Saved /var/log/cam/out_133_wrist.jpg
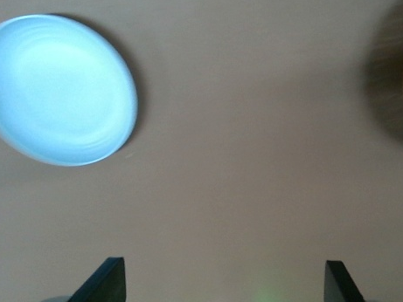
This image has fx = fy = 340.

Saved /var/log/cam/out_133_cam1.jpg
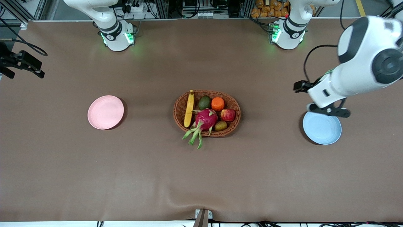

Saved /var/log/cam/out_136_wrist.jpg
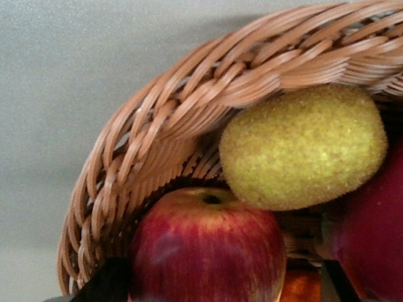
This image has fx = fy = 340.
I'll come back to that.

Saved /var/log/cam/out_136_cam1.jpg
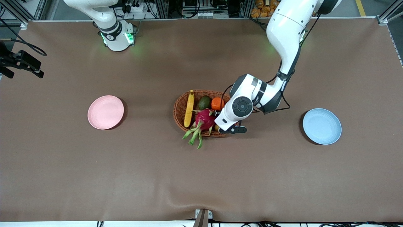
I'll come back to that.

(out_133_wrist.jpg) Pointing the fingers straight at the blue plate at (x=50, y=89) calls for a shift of 9.8 inches to the left and 4.7 inches up.
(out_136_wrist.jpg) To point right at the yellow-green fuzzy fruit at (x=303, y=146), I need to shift 1.2 inches to the right and 2.7 inches up.
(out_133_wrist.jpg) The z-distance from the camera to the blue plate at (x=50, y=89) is 17.5 inches.
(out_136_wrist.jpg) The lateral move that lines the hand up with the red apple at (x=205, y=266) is 0.2 inches to the left.
